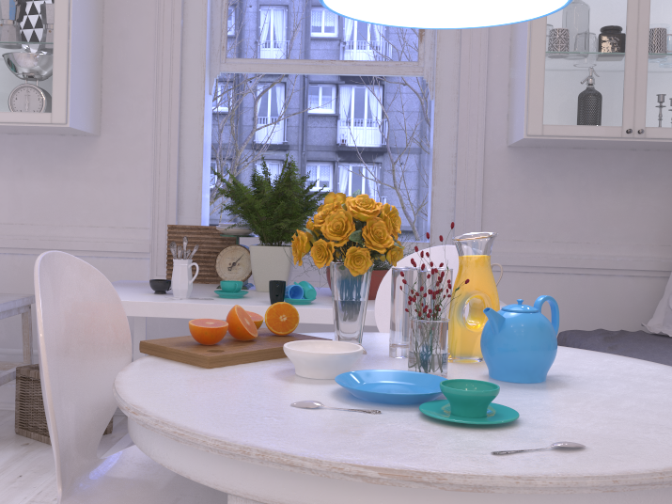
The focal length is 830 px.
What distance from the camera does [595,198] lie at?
11.9 feet

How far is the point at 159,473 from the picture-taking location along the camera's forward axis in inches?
61.5

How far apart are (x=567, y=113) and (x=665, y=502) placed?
2366 millimetres

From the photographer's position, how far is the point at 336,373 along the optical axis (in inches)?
58.8

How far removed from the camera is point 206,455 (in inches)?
44.4

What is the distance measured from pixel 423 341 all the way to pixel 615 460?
1.69 ft

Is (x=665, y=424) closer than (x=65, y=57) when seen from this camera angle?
Yes

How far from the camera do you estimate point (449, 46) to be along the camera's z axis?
3645 millimetres

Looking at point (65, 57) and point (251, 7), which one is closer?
point (65, 57)

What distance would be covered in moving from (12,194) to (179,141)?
2.60 ft

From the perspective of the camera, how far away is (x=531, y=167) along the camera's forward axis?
362 centimetres

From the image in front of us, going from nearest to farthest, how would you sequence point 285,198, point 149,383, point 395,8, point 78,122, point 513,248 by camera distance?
point 149,383 → point 395,8 → point 285,198 → point 78,122 → point 513,248

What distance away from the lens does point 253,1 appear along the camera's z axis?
3.78 meters

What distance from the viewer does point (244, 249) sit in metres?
3.24

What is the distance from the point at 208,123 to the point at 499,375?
256 cm

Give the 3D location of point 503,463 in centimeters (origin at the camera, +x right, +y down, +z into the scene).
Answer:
(20, 26, 103)

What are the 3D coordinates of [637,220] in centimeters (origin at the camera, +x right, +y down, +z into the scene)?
(129, -14, 361)

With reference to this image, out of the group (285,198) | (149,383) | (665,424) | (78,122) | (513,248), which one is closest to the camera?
(665,424)

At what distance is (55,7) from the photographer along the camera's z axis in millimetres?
3271

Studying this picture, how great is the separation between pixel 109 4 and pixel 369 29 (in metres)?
1.17

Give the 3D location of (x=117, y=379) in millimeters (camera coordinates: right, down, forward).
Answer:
(-376, 218, 1424)

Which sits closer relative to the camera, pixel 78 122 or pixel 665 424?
pixel 665 424

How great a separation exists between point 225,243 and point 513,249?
125 cm
